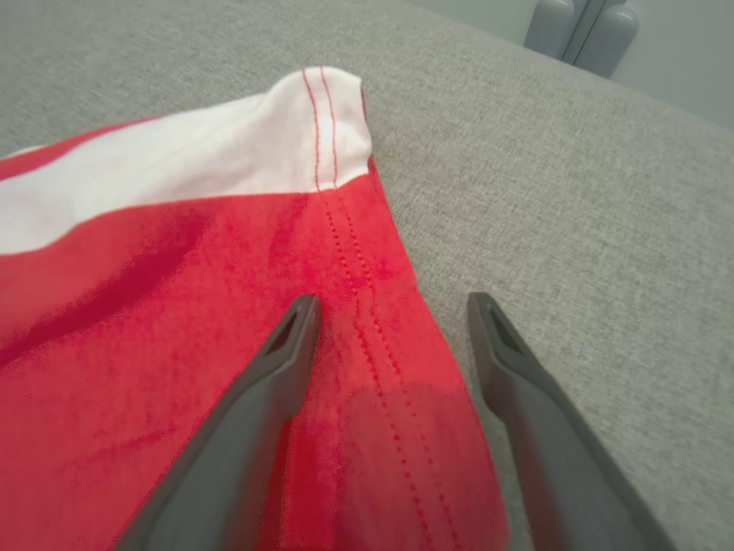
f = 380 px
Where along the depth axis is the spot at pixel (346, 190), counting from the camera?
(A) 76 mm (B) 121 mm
(B)
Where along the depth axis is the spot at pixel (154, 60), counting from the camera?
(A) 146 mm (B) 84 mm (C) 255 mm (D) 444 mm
(A)
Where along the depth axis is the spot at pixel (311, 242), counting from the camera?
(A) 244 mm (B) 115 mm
(B)
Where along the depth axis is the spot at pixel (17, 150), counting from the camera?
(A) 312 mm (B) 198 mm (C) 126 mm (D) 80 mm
(C)
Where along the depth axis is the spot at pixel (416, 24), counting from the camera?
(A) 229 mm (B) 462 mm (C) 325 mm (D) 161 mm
(D)
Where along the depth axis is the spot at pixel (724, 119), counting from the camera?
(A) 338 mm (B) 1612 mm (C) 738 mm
(A)
